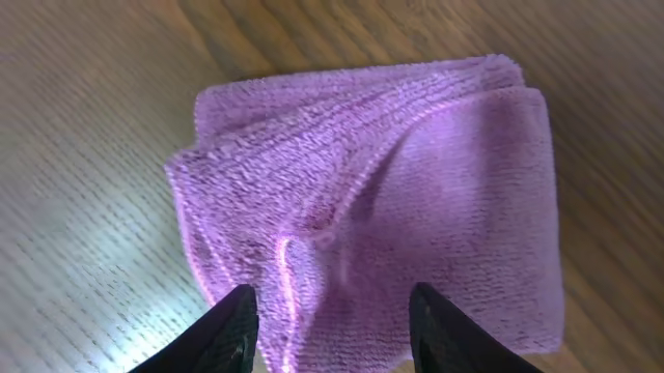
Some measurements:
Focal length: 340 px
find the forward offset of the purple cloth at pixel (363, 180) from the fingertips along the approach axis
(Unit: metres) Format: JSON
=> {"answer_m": 0.042}
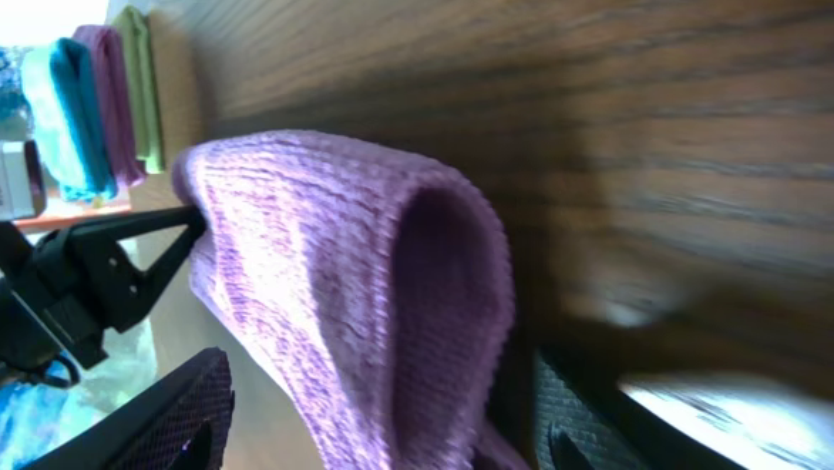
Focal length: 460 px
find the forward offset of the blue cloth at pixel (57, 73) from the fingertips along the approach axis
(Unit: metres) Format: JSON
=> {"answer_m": 0.344}
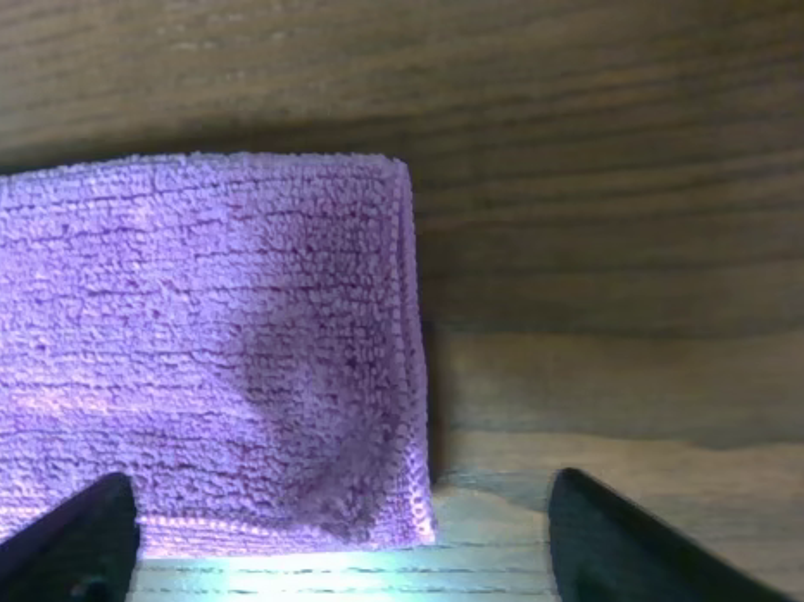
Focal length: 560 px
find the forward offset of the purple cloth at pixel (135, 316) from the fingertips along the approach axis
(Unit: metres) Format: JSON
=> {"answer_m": 0.057}
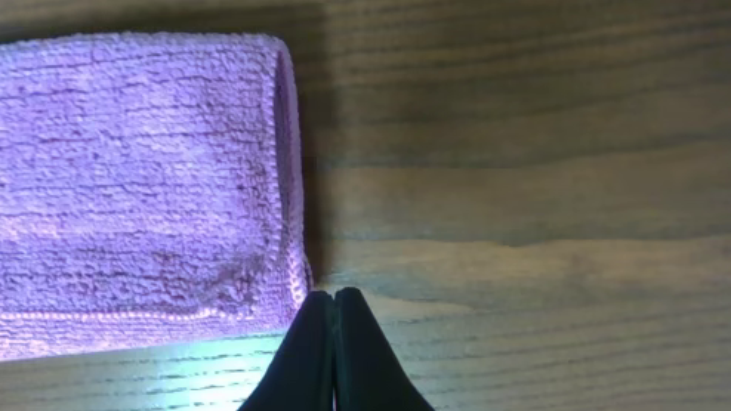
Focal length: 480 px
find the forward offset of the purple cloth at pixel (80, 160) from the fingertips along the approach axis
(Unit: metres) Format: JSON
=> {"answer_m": 0.062}
